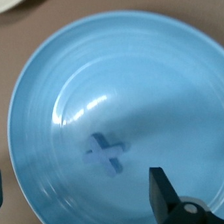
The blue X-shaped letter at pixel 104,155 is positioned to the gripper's right.
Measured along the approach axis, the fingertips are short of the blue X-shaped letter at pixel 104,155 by 0.045 m.
